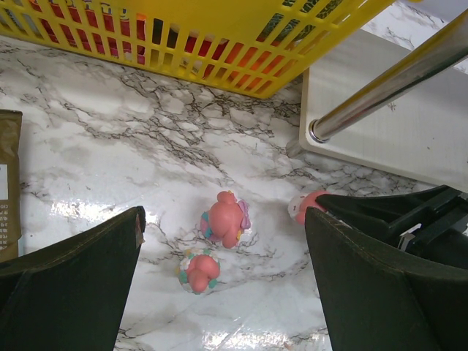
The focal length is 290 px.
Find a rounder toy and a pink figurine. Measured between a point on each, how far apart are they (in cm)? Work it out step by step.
Rounder toy: at (199, 267), depth ~ 26.5 cm
Pink figurine: at (227, 219), depth ~ 28.8 cm
Offset across the image ~ 4.8 cm
Depth offset = 28.8 - 26.5 = 2.3 cm
Distance = sqrt(offset across the image**2 + depth offset**2) = sqrt(4.8**2 + 2.3**2) = 5.3 cm
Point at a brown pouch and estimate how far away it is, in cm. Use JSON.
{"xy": [10, 118], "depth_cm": 27.5}
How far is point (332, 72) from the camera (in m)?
0.366
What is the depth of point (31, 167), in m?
0.294
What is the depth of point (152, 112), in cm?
34.7
